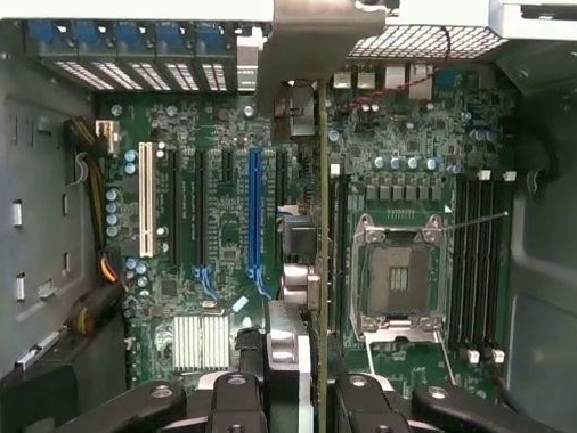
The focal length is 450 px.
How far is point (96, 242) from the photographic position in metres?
0.335

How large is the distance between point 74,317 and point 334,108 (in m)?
0.237

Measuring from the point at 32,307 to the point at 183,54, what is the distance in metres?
0.159

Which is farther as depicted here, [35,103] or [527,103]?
[527,103]

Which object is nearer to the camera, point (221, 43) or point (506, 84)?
point (221, 43)

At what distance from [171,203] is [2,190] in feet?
0.470

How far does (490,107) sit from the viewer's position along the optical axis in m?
0.362

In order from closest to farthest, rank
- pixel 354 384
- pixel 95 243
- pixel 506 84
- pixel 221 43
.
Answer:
pixel 354 384
pixel 221 43
pixel 95 243
pixel 506 84

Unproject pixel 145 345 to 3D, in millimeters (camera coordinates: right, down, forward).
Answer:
(-114, 103, 350)

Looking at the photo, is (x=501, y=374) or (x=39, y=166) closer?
(x=39, y=166)

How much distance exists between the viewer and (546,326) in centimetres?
33.4

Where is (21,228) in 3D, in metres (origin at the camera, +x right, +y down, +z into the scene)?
(-0.139, 0.006, 0.224)

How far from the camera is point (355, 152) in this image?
1.160 ft

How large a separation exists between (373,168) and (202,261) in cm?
15.1

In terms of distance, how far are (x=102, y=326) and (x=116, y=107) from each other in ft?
0.528

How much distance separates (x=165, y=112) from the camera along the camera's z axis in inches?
13.25

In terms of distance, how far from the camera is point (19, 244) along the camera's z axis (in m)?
0.222

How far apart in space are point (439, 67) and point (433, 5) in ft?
0.462

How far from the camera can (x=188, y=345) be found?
35.0 centimetres

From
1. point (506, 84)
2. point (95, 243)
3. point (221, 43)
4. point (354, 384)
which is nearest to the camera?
point (354, 384)

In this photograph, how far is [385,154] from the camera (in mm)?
357

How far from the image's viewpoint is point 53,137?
26.1 centimetres

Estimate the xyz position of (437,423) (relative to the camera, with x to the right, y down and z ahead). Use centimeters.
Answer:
(3.2, 4.4, 9.8)
